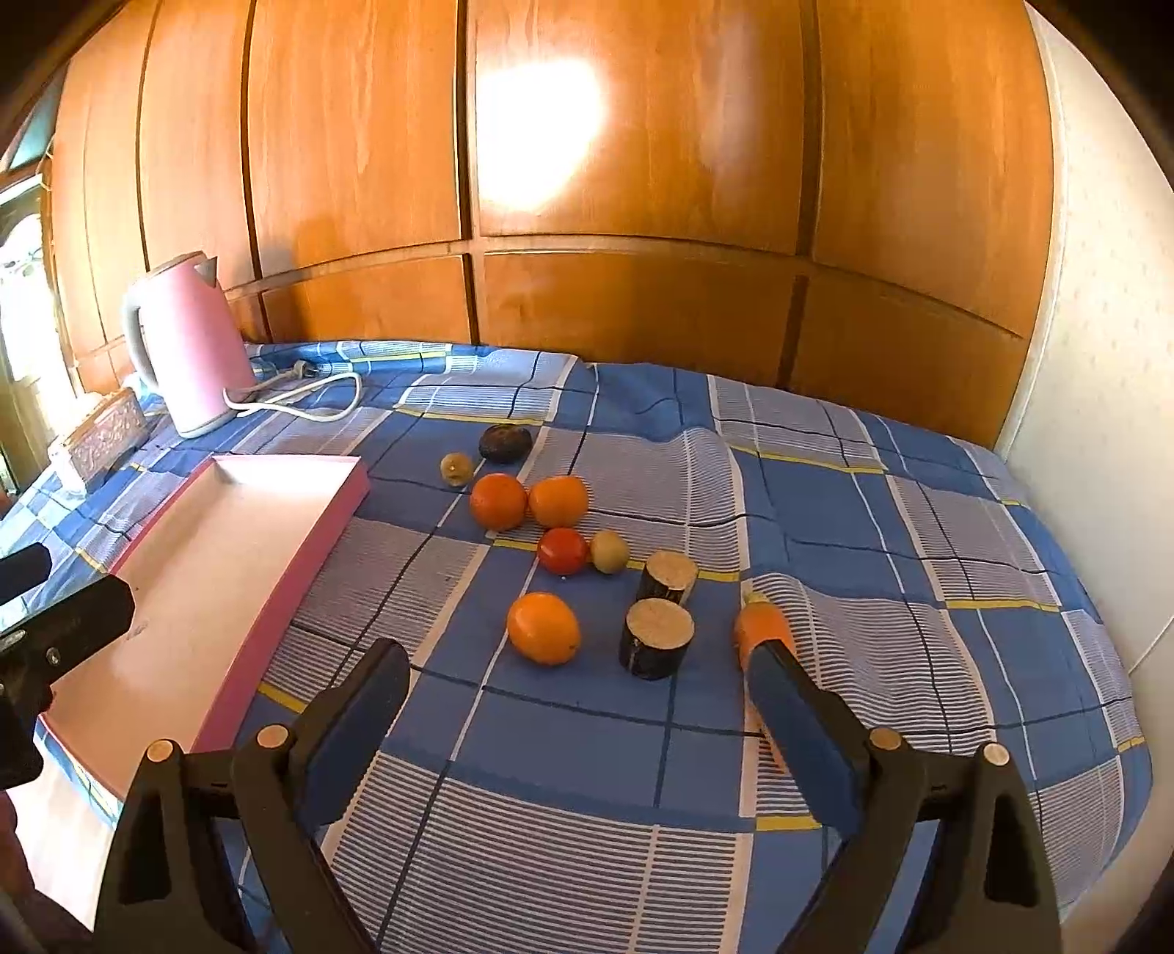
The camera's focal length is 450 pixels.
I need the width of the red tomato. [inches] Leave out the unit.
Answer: 1.2
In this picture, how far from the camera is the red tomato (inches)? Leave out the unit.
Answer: 10.7
